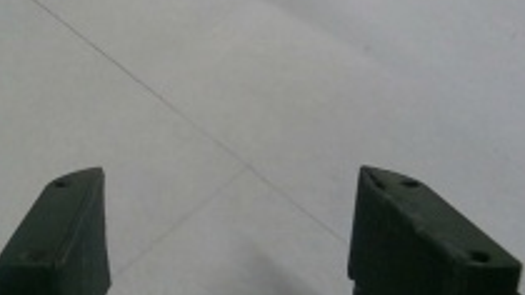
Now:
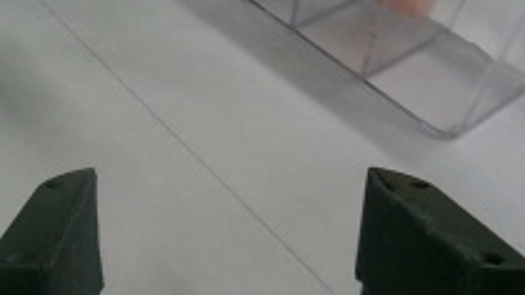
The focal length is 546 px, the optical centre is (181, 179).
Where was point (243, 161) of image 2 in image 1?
[100, 13]
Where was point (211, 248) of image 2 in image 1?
[62, 91]
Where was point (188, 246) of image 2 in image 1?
[40, 92]
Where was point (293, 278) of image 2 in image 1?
[142, 106]
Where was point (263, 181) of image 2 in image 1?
[118, 27]
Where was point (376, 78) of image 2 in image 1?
out of view
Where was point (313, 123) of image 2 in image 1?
out of view
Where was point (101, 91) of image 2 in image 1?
out of view
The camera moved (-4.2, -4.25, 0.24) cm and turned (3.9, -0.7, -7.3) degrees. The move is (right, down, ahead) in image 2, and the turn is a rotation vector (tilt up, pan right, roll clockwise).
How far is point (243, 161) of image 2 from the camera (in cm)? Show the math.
Match in image 1: (100, 13)
Lens distortion: small
Without the rotation = (100, 13) rotated by (-3.9, 0.7, 7.3) degrees = (127, 45)
Shift in x = 127 − 243 = -116 px
Pixels from centre = 127 − 181 = -54 px
Depth = (focal length × move right − pixels from centre × move ahead) / shift = (546 × (-4.2) − (-54) × 0.24) / (-116) = (-2293.2 − (-12.96)) / (-116) = -2280.24 / (-116) = 19.7 cm
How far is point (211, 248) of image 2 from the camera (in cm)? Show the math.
Match in image 1: (62, 91)
Lens distortion: small
Without the rotation = (62, 91) rotated by (-3.9, 0.7, 7.3) degrees = (80, 115)
Shift in y = 115 − 248 = -133 px
Pixels from centre = 115 − 179 = -64 px
Depth = (focal length × move down − pixels from centre × move ahead) / shift = (546 × (-4.25) − (-64) × 0.24) / (-133) = (-2320.5 − (-15.36)) / (-133) = -2305.14 / (-133) = 17.3 cm
